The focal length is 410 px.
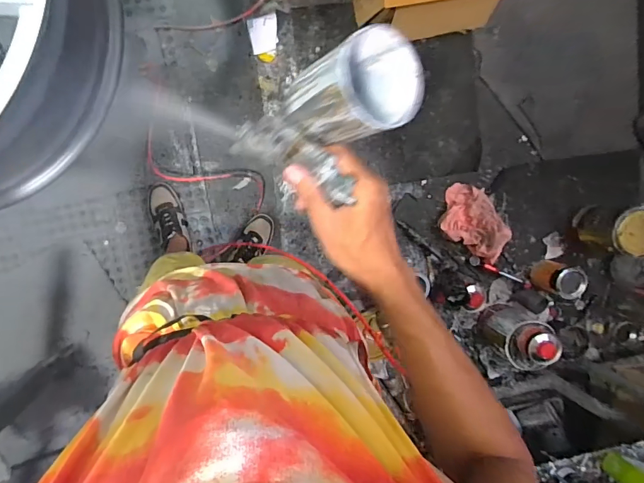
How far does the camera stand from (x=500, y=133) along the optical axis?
150.7cm

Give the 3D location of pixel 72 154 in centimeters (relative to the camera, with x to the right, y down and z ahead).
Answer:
(-35.7, -12.4, 55.8)

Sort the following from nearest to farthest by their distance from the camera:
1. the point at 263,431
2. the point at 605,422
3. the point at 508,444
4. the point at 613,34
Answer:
the point at 263,431, the point at 508,444, the point at 605,422, the point at 613,34

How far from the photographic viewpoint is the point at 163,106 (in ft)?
4.156

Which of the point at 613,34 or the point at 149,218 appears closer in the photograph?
the point at 149,218

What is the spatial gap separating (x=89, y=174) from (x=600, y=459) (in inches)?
64.12

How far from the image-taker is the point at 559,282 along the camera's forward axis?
1534 millimetres

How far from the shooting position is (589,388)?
1567mm

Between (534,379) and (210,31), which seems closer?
(210,31)

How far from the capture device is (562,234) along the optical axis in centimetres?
155.3

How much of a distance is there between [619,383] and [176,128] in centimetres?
164.5

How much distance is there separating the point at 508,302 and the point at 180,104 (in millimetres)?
1348

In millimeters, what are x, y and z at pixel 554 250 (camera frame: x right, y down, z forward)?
(841, 34, 1599)

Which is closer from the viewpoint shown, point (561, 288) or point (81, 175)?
point (81, 175)

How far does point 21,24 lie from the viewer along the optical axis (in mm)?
337

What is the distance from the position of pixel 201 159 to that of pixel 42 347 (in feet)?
2.691

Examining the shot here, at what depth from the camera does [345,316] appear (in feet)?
2.160

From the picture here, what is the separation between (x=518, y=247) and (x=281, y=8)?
3.885ft

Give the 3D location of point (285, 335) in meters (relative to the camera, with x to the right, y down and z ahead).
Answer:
(-0.036, 0.089, 0.391)

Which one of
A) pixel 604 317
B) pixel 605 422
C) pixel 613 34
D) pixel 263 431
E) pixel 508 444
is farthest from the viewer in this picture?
pixel 604 317

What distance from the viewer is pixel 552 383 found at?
57.93 inches

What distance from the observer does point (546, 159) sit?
5.135ft

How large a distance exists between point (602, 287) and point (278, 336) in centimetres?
165.5
